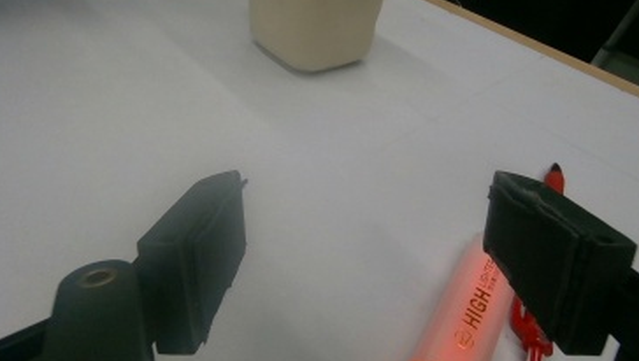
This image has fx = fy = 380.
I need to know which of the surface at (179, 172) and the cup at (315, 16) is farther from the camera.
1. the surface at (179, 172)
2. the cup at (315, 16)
2
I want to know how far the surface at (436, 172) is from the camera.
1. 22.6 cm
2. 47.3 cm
1
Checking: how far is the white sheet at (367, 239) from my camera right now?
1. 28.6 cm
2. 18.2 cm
2
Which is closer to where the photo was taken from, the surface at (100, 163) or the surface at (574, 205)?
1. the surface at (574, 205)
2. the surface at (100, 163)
1
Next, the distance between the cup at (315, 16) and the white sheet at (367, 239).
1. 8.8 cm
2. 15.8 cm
2
